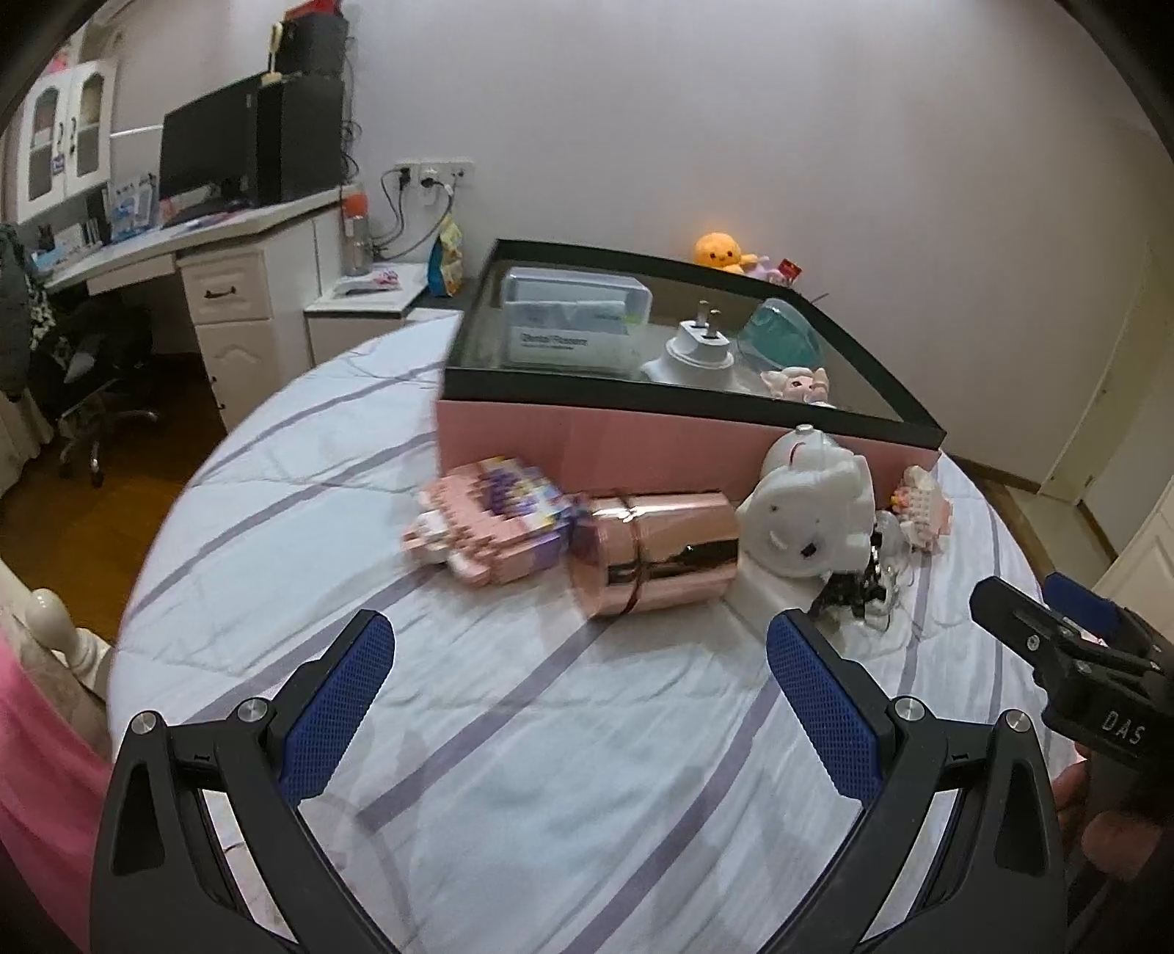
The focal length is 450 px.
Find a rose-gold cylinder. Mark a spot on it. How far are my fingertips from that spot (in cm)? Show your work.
Where the fingertips would meet: pixel (575, 600), depth: about 13.1 cm
Rose-gold cylinder: pixel (658, 551), depth: about 14.3 cm
Ahead = object depth - fingertip depth = 14.3 - 13.1 = 1.2 cm
Right of the fingertips: about 2.7 cm
Down from the fingertips: about -1.3 cm
Total distance = sqrt(ahead^2 + right^2 + down^2) = sqrt(1.2^2 + 2.7^2 + (-1.3)^2) = 3.2 cm
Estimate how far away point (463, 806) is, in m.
0.101
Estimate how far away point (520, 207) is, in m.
1.168
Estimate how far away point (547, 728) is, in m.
0.125
